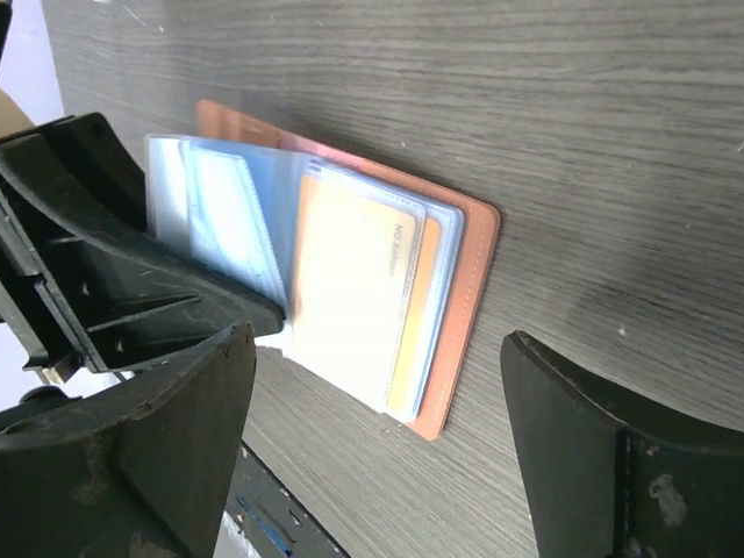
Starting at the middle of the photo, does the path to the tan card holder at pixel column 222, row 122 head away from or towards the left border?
towards
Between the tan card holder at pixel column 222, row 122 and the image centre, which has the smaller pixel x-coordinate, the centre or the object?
the object
